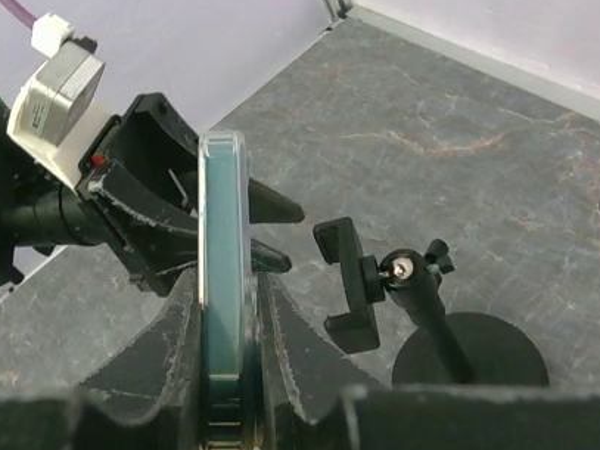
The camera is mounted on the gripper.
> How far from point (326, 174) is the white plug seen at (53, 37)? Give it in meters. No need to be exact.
0.40 meters
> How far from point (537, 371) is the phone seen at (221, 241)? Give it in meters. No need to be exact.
0.38 meters
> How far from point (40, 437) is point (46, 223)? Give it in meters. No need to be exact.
0.36 meters
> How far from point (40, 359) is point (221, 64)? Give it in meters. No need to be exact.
0.48 meters
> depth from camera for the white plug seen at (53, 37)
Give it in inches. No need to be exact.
11 inches
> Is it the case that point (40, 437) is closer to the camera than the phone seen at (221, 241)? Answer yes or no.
Yes
